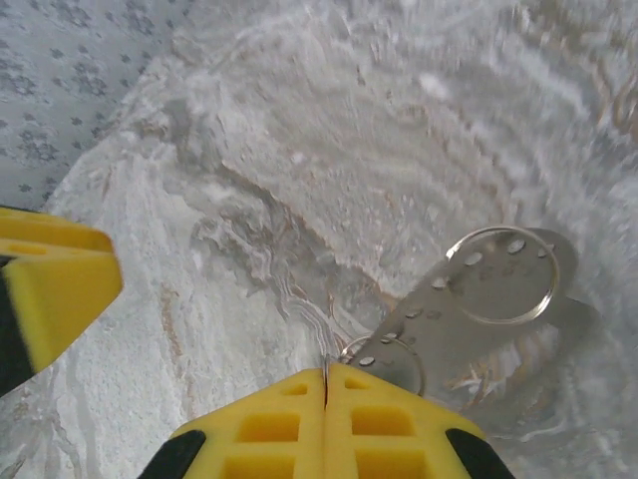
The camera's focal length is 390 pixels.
Prompt: How far from the camera would you say the spot at (75, 388) is? No need to be exact.
Response: around 0.32 m

Prompt: How far from the camera would you say the spot at (321, 215) is? No need to be exact.
Response: around 0.28 m

Prompt: How far from the camera would you say the spot at (109, 377) is? No need to be exact.
Response: around 0.31 m

Prompt: How far from the camera would you say the spot at (224, 207) is? No need to be exact.
Response: around 0.33 m

Prompt: How far from the camera would you say the spot at (514, 114) is? No need to be exact.
Response: around 0.24 m

Prompt: How far from the camera would you say the spot at (309, 54) is? No need to be exact.
Response: around 0.37 m

Prompt: Is the spot at (43, 227) less than 0.3 m from the camera? (yes/no)
Response: yes

